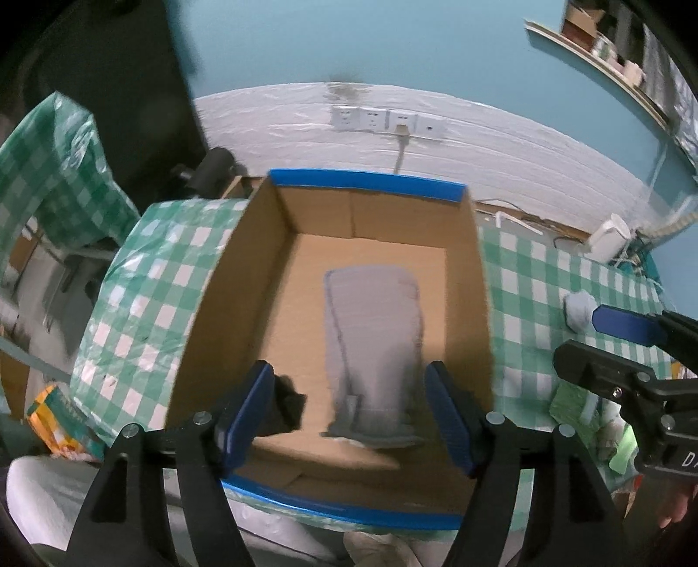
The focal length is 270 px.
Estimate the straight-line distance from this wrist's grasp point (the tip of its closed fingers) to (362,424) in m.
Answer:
0.09

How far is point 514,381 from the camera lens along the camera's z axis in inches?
10.24

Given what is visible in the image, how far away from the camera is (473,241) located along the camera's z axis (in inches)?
8.70

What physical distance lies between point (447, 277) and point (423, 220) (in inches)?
3.00

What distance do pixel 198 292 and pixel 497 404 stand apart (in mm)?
411

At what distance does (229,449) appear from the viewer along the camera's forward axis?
6.4cm

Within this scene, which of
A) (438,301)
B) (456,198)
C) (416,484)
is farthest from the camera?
(438,301)

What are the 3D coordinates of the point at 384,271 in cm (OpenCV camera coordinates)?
(4.3, -2.6, 31.0)

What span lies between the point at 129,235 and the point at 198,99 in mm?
640

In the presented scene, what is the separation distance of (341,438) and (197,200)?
0.44 metres

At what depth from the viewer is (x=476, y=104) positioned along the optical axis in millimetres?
565

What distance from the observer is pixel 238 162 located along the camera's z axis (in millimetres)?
895

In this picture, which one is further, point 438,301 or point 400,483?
point 438,301

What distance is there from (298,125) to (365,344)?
794 mm

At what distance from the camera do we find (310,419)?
257mm

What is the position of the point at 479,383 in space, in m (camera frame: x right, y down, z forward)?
(0.098, 0.066, 0.174)

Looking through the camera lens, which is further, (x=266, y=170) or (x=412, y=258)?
(x=266, y=170)

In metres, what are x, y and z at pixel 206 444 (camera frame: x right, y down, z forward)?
(-0.043, 0.046, 0.064)

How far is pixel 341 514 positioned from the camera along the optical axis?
4.83 inches

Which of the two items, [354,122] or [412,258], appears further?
[354,122]

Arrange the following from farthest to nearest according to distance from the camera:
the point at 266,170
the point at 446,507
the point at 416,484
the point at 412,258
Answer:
the point at 266,170 > the point at 412,258 > the point at 416,484 > the point at 446,507

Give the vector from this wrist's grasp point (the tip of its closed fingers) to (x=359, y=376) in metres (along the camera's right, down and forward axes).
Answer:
(0.011, 0.039, 0.102)

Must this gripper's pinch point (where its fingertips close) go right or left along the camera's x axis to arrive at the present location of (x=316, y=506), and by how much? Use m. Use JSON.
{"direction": "left", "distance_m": 0.019}

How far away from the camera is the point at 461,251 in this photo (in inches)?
10.35

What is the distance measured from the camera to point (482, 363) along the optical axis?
6.87 inches

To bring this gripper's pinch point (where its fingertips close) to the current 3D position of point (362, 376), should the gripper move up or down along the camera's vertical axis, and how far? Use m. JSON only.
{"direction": "down", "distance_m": 0.039}

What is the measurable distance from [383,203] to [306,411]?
0.25 metres
